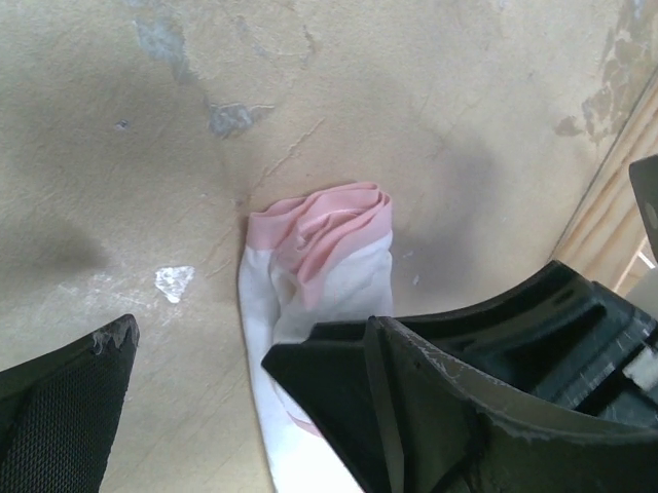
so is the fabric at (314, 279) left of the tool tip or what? no
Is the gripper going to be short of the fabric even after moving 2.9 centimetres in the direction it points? yes
